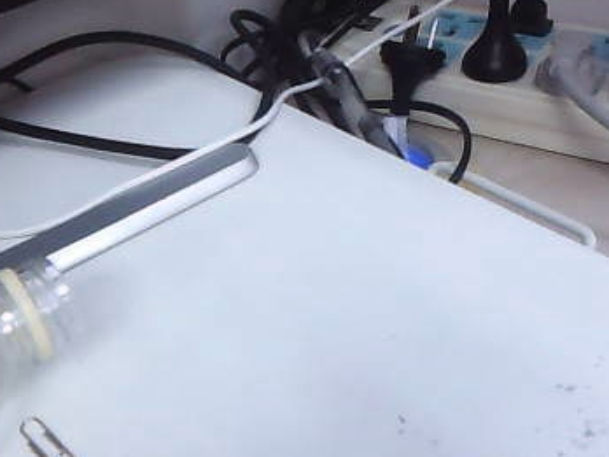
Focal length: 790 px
Between the paper clip at (48, 447) and the point at (282, 49), the one that comes first in depth is the paper clip at (48, 447).
Of the point at (522, 274) and the point at (573, 442), the camera is farther from the point at (522, 274).
Relative to the camera, the point at (487, 107) sits at a depth of 46 cm.
